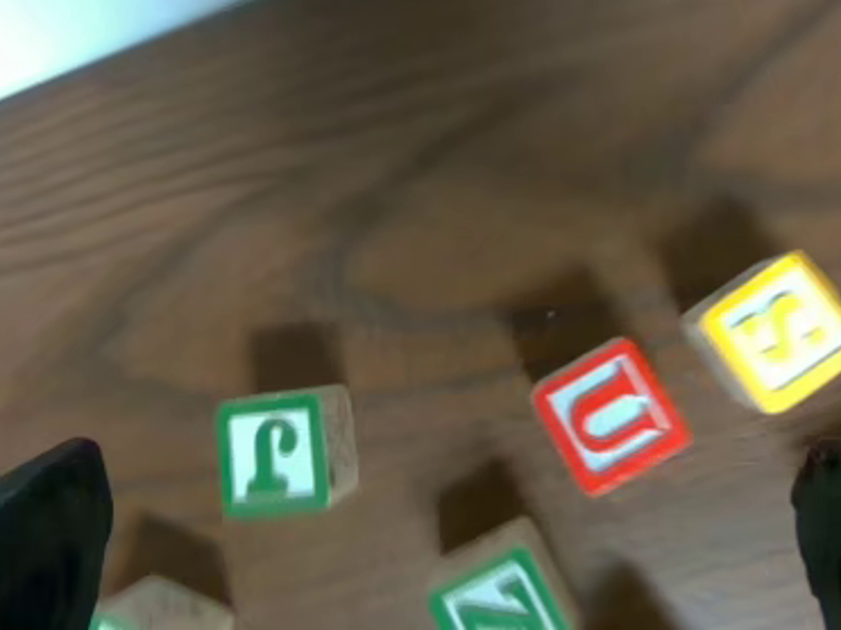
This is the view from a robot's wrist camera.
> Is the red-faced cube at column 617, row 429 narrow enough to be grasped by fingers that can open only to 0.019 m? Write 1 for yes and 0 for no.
0
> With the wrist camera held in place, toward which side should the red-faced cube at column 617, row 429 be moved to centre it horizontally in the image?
left
